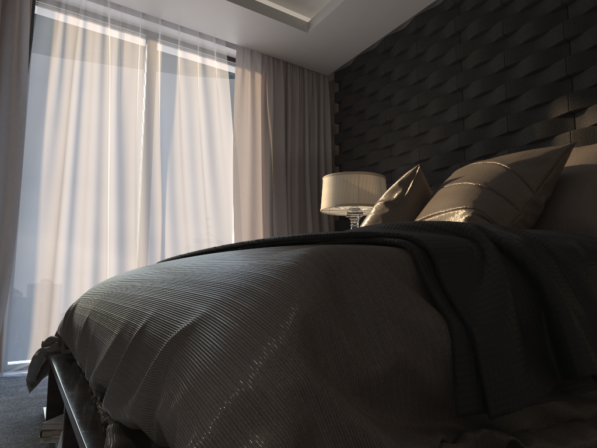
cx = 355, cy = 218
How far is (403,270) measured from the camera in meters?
0.70

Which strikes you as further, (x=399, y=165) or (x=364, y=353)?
(x=399, y=165)

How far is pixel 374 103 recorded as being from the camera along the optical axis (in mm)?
4197

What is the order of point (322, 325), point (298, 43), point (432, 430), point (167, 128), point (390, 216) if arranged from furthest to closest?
point (298, 43) → point (167, 128) → point (390, 216) → point (432, 430) → point (322, 325)

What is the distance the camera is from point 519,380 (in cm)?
67

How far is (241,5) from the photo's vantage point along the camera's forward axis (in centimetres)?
367

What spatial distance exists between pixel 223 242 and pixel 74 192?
111 centimetres

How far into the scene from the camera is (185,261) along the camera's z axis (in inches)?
41.9

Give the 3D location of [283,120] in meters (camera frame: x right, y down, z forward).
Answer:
(-0.62, -0.85, 4.45)

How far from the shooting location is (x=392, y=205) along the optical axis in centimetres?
213

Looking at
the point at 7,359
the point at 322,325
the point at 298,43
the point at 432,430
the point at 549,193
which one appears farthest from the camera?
the point at 298,43

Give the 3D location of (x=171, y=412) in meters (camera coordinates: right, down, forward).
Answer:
(-0.19, 0.21, 0.54)

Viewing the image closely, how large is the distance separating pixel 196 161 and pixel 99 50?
99cm

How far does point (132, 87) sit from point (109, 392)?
329 cm

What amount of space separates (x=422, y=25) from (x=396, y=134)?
0.81 m

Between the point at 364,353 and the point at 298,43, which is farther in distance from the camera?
the point at 298,43

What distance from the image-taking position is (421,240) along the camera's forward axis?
729 millimetres

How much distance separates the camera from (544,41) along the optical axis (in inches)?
112

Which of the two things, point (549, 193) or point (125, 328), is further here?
point (549, 193)

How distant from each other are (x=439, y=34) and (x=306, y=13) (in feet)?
3.80

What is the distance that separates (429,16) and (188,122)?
1.98 meters

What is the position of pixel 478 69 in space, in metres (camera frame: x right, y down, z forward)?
(0.79, -0.95, 3.27)

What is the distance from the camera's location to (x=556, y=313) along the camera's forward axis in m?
0.74
